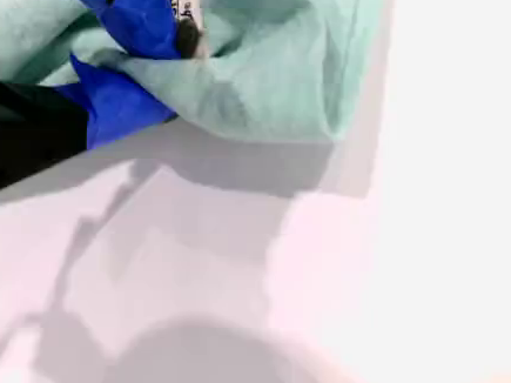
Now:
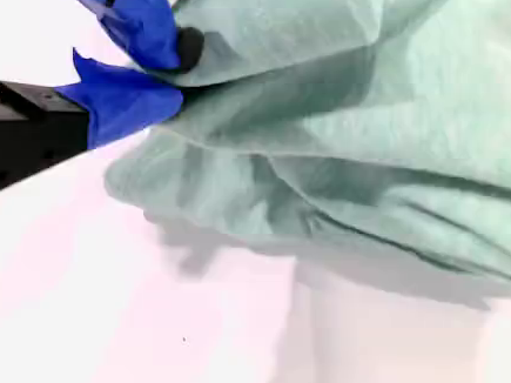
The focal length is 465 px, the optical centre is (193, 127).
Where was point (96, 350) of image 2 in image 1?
out of view
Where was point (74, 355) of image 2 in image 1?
out of view
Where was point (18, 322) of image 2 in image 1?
out of view
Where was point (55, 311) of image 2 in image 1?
out of view
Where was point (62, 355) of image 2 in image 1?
out of view
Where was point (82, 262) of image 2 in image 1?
out of view
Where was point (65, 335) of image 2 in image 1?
out of view
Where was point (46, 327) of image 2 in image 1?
out of view
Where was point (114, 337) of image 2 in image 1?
out of view
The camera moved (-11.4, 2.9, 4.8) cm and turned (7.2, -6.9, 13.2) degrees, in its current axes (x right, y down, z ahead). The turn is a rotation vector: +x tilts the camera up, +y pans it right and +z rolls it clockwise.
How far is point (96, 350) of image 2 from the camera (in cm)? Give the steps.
Match in image 1: out of view, so can't triangulate
Depth by eye ~ 17.7 cm
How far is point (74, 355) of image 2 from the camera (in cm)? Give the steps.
Match in image 1: out of view, so can't triangulate
Depth by eye ~ 18.4 cm
